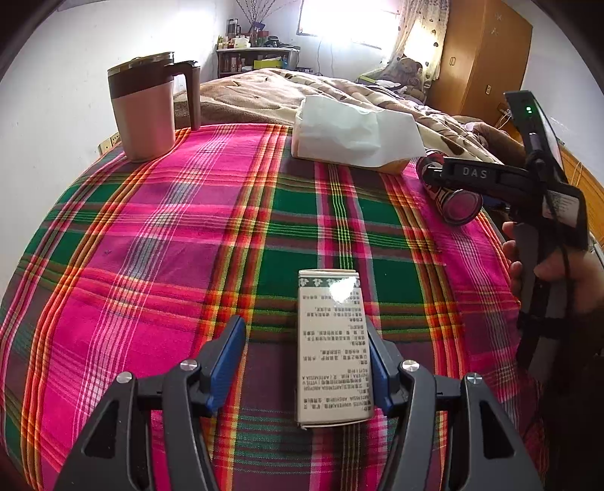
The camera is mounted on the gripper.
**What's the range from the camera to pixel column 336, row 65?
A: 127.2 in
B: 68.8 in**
B

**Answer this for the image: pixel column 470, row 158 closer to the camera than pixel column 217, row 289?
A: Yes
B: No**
B

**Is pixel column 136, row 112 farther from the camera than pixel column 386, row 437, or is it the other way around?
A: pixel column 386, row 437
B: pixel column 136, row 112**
B

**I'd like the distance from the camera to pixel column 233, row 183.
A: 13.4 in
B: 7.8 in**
B

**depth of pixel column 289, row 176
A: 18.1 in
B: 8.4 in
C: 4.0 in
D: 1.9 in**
B

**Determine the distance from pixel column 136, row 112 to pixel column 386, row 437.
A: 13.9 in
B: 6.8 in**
A

